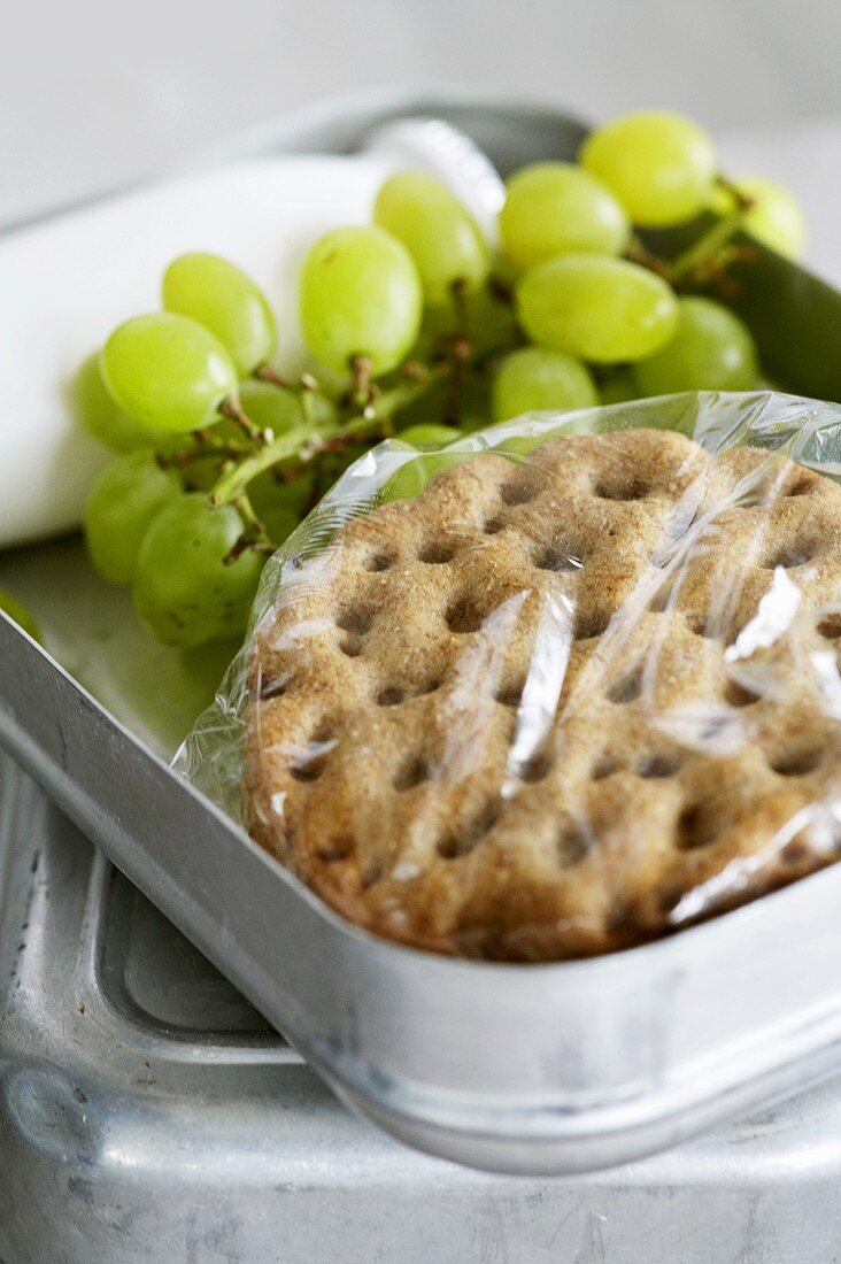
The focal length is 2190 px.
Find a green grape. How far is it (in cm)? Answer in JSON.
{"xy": [598, 307], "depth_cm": 34.4}
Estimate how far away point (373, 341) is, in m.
0.335
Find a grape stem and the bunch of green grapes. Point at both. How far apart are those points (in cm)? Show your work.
Grape stem: pixel (321, 438), depth: about 32.7 cm
Bunch of green grapes: pixel (403, 356), depth: about 34.9 cm
Offset across the image: about 1.9 cm
Depth offset = 34.9 - 32.7 = 2.2 cm
Total distance = sqrt(offset across the image^2 + depth offset^2) = sqrt(1.9^2 + 2.2^2) = 2.9 cm
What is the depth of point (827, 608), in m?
0.266
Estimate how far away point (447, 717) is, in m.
0.259
